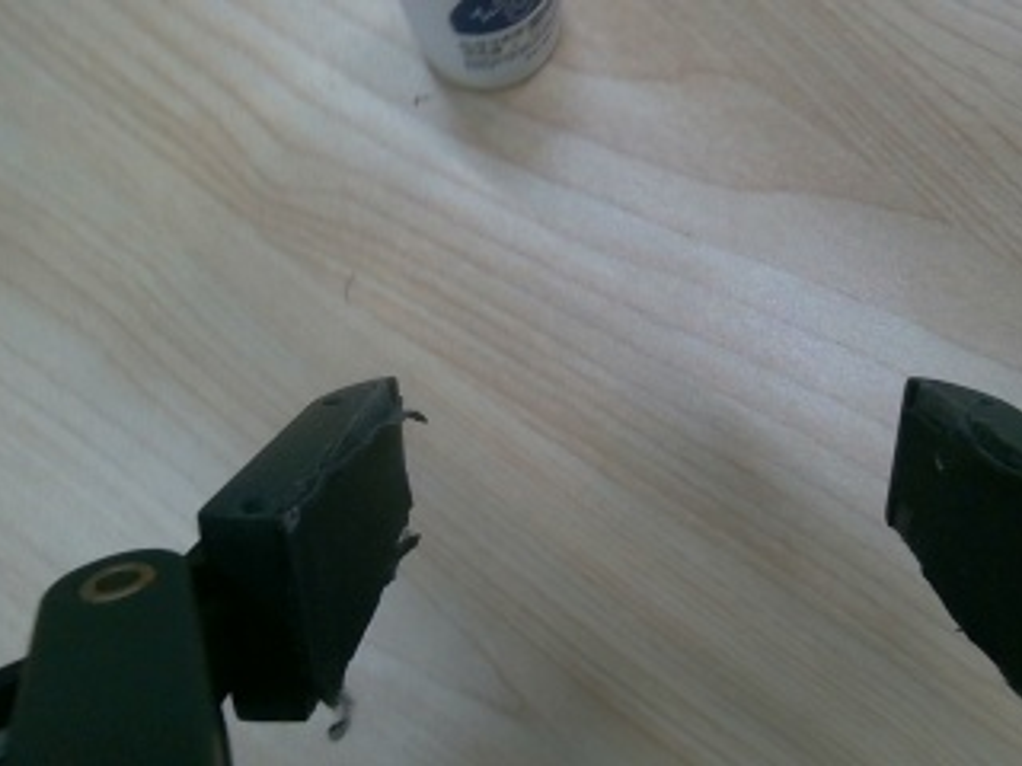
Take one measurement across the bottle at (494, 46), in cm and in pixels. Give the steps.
Actual span ≈ 2.6 cm
Edges: (419, 46), (554, 46)
Span in the image = 554 − 419 = 135 px
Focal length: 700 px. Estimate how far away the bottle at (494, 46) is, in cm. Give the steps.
Depth = focal length × actual span / span in the image = 700 × 2.6 / 135 = 13.5 cm
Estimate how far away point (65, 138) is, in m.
0.14
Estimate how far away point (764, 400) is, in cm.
14.4
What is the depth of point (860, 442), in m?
0.14
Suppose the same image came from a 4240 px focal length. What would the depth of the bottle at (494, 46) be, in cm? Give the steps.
Depth = focal length × actual span / span in the image = 4240 × 2.6 / 135 = 81.7 cm
